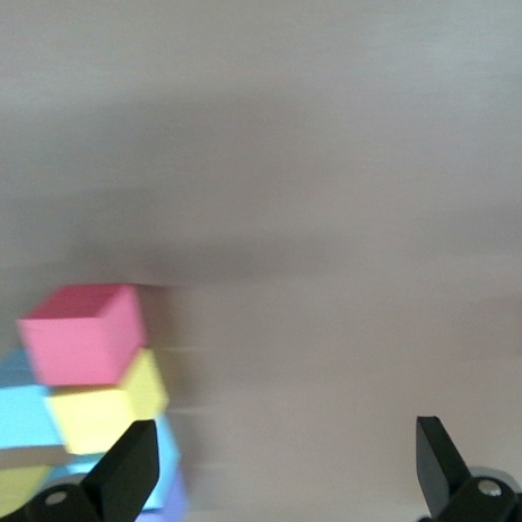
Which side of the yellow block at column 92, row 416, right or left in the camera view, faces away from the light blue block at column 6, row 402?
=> Right
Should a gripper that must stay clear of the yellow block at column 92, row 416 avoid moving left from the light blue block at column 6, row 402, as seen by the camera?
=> No
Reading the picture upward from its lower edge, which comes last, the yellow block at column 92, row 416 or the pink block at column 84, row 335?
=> The pink block
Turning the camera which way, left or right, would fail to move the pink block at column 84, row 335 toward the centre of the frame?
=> Right
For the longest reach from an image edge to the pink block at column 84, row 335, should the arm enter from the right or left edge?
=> Right
